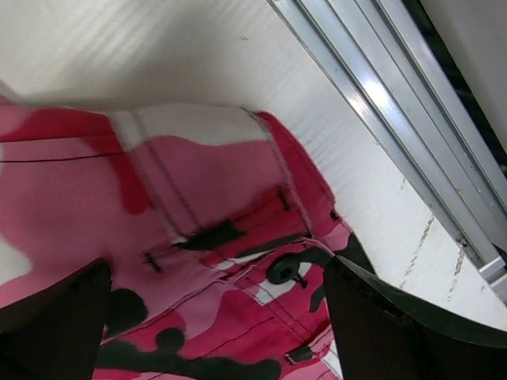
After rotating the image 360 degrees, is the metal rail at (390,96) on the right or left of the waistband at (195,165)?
right
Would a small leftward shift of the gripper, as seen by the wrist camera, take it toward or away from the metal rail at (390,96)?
away from
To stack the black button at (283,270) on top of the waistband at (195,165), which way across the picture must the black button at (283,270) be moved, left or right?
left
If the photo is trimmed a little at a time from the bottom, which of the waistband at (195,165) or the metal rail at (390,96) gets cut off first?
the waistband
